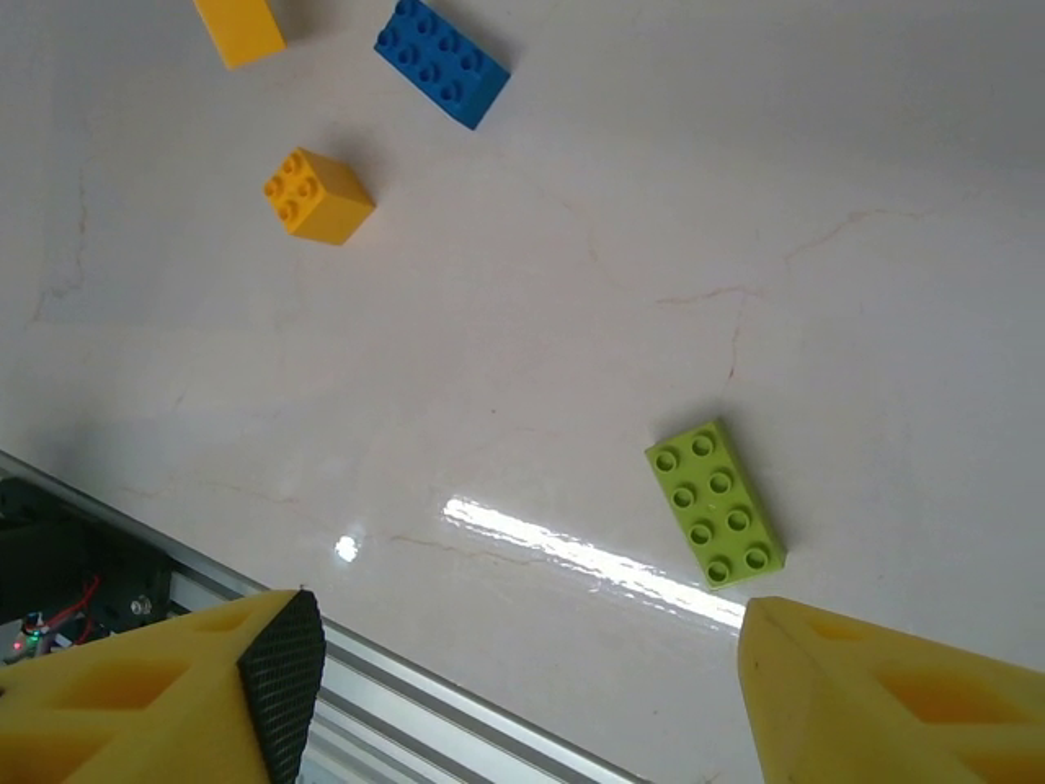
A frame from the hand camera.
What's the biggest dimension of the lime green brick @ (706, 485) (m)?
0.062
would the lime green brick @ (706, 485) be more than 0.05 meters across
No
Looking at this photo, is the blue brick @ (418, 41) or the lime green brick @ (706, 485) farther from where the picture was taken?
blue brick
